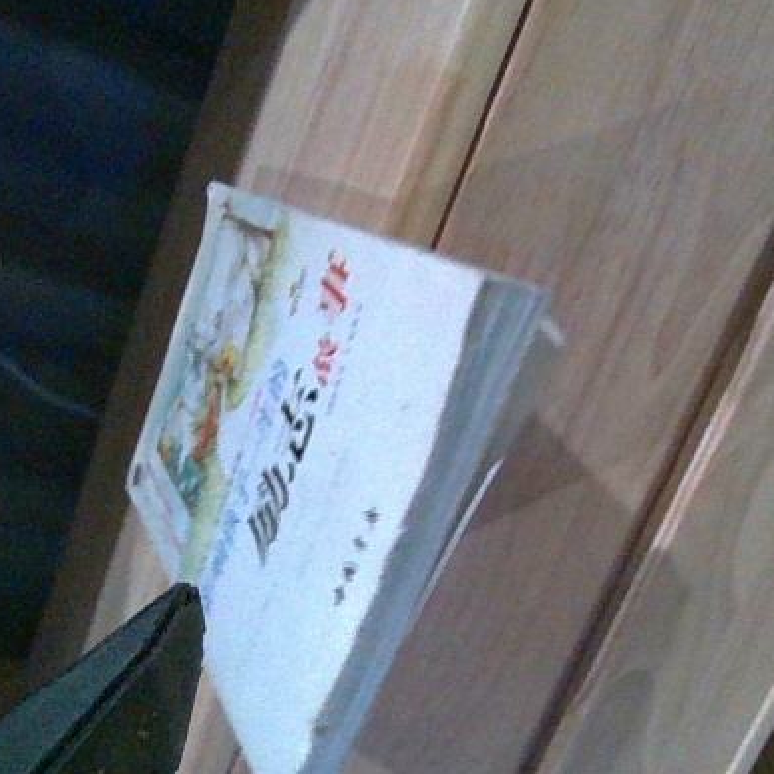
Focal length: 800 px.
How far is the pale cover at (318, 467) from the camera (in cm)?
20.8
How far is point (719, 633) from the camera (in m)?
0.402
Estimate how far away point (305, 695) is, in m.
0.185
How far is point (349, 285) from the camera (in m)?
0.207
